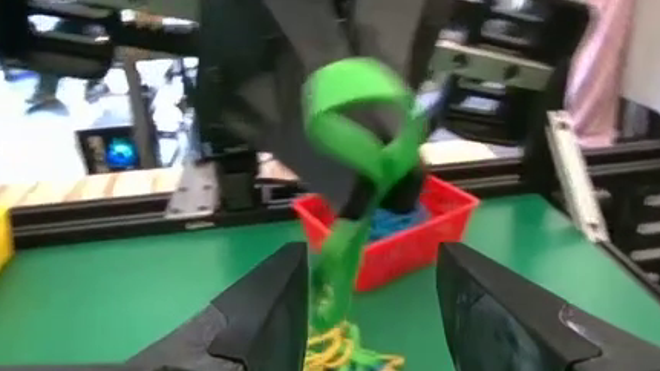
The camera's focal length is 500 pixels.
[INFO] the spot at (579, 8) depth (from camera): 16 cm.
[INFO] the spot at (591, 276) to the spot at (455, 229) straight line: 13 cm.
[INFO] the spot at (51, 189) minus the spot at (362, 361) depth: 30 cm.
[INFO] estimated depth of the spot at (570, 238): 52 cm.
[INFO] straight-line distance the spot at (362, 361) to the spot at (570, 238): 29 cm.
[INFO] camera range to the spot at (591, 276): 46 cm.
